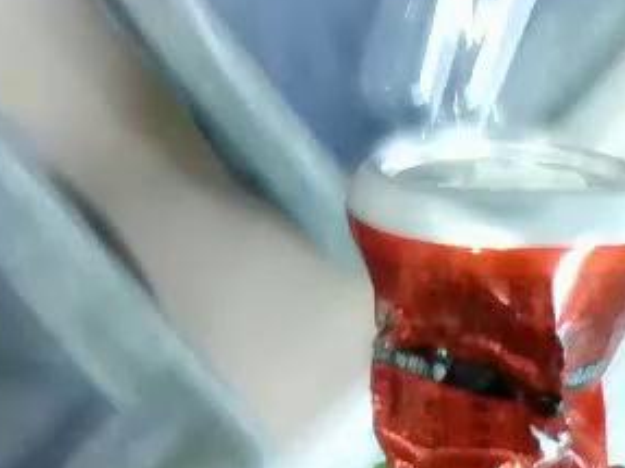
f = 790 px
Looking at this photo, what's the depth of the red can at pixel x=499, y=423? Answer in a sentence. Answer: The red can at pixel x=499, y=423 sits 11.7 cm from the camera.
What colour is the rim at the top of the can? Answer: The rim is silvery white.
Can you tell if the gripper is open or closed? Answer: No, the gripper can't be clearly seen.
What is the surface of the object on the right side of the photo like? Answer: It is shiny and crumpled, with dents and a dark band running across it.
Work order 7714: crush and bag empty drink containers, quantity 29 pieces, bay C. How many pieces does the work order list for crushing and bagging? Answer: The work order lists 29 pieces.
